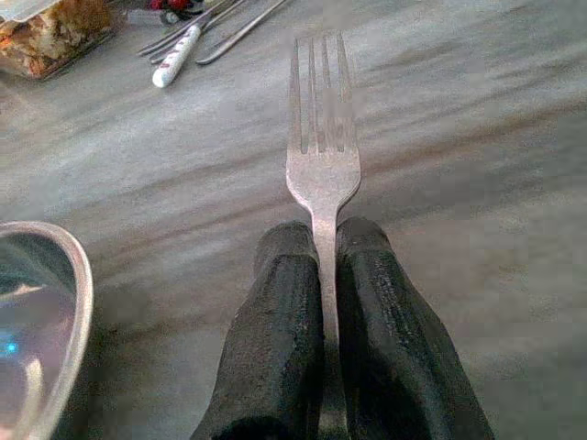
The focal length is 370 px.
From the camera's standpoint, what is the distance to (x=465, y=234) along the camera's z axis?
11.3 centimetres

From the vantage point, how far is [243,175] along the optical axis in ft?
0.542

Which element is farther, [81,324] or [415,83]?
[415,83]

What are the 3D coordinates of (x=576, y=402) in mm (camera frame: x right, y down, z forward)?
(61, 40, 80)

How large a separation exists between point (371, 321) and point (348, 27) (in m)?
0.215

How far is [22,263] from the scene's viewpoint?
0.465 feet

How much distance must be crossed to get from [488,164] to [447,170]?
1.3 cm

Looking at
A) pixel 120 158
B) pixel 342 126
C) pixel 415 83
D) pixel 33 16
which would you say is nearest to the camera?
pixel 342 126

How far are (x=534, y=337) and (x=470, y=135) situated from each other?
0.255ft

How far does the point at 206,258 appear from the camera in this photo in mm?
140

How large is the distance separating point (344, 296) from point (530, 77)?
0.132 meters

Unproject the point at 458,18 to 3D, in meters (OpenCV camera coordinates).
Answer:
(0.088, -0.104, 0.194)

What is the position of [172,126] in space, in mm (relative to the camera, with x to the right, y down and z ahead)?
(-70, -53, 218)

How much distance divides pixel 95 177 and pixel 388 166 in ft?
0.529

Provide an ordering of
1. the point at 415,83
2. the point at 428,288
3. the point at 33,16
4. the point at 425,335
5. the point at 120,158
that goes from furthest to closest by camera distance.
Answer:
the point at 33,16
the point at 120,158
the point at 415,83
the point at 428,288
the point at 425,335

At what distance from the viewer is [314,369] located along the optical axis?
0.061m

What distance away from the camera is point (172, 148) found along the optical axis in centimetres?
20.1

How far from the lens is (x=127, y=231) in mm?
166

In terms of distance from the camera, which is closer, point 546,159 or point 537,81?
point 546,159

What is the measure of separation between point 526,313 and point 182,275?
110mm

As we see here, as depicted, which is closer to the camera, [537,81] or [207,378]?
[207,378]

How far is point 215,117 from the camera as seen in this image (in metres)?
0.207

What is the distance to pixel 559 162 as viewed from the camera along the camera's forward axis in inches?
4.68
